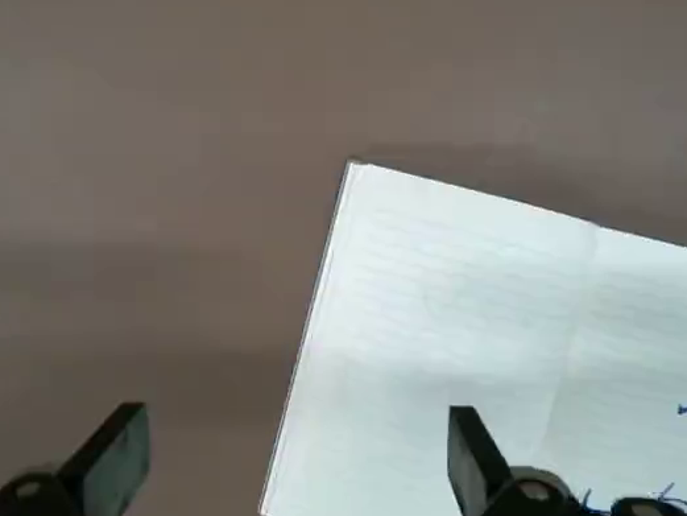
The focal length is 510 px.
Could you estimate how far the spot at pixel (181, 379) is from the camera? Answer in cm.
roughly 29.2 cm
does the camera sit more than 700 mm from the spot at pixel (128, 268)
no
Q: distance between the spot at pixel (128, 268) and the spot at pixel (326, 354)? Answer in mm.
roughly 122 mm
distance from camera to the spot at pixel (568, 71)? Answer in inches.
roughly 10.9 in
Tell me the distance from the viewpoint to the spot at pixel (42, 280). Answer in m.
roughly 0.285 m
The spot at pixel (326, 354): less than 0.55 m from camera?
yes
